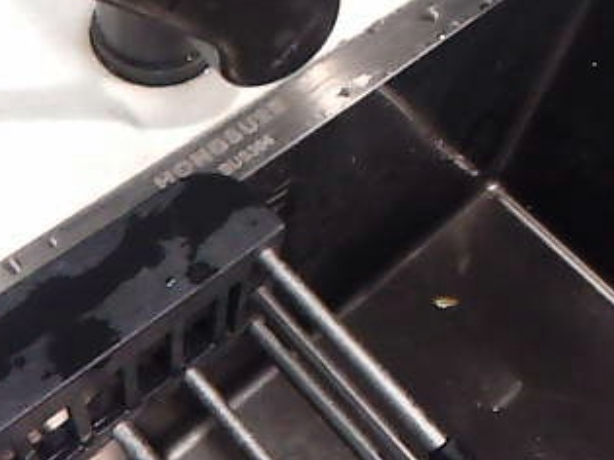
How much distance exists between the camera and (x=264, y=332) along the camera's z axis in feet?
1.18

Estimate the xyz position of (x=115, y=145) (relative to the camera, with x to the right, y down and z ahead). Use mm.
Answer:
(-68, -30, 318)

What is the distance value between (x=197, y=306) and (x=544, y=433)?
10.82 inches

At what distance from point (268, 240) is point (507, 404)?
0.840ft

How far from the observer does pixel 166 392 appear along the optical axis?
13.71 inches

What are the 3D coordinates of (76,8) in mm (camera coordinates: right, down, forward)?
(-89, -86, 344)

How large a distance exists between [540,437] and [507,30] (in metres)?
0.23

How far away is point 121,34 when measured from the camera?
0.32 m

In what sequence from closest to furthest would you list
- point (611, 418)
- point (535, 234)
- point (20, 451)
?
point (20, 451) → point (611, 418) → point (535, 234)

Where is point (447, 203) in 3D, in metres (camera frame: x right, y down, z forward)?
(0.086, -0.016, 0.537)

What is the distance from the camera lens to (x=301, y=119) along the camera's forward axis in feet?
1.08

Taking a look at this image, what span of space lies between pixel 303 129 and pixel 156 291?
0.276 feet

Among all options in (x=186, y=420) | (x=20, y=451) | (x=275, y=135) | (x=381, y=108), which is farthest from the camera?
(x=186, y=420)

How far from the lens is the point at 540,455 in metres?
0.49

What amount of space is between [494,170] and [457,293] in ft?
0.27

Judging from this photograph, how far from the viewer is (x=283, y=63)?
26.1cm

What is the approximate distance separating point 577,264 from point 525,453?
0.12 meters

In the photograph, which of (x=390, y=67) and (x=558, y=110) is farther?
(x=558, y=110)

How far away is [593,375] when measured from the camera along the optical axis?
0.51 metres

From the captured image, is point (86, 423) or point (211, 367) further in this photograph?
point (211, 367)

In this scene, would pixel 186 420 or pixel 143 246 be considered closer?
pixel 143 246

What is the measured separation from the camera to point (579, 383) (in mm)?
511

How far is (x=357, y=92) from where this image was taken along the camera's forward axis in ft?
1.11
